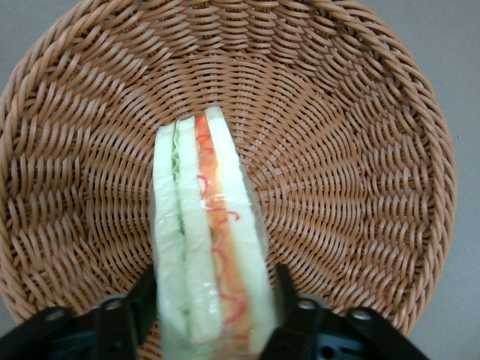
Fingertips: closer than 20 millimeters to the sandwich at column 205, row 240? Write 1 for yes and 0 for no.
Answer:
0
